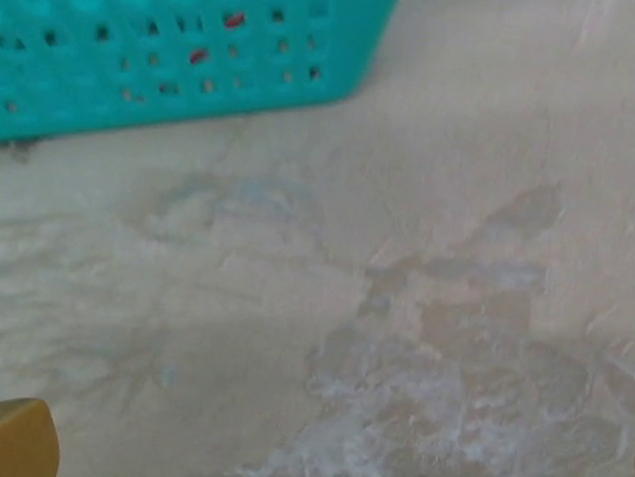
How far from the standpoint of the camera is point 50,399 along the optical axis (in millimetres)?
139

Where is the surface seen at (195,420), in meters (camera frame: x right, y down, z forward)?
(-0.028, 0.042, 0.136)

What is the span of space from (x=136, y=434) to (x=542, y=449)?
3.60 inches

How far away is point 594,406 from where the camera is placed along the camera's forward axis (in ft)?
0.441

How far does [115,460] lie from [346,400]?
0.173 ft

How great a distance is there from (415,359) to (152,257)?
0.075m

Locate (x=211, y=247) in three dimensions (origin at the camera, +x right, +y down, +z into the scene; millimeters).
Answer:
(-29, 2, 162)

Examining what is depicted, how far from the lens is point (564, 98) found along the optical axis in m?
0.192

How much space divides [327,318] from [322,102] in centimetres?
7.3

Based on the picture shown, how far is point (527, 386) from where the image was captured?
0.138 metres

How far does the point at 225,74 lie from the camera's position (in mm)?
163

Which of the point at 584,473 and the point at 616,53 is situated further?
the point at 616,53

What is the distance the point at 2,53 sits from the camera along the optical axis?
143 millimetres

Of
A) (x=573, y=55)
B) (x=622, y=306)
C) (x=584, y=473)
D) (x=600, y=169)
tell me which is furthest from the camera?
(x=573, y=55)

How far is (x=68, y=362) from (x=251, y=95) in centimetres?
8.9

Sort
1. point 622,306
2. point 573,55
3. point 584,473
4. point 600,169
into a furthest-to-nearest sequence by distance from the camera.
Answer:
point 573,55, point 600,169, point 622,306, point 584,473

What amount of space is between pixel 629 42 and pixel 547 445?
15.7 centimetres

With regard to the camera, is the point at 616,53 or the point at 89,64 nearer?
the point at 89,64

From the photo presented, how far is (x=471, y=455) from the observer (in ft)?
0.425

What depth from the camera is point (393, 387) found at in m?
0.138

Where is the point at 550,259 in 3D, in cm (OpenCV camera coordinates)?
(6.4, 0.6, 15.7)

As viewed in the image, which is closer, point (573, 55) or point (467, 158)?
point (467, 158)

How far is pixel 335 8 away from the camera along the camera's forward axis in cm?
14.4
